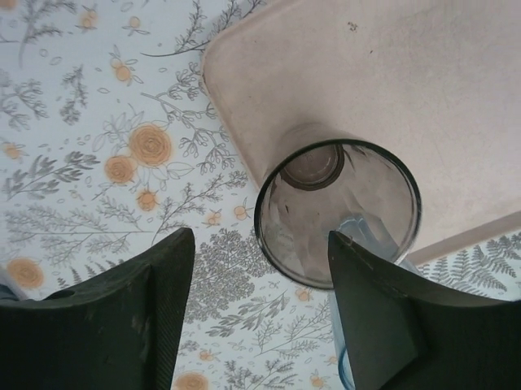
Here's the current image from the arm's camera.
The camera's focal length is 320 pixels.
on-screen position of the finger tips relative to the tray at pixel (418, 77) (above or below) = below
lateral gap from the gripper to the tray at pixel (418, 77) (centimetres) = 13.1 right
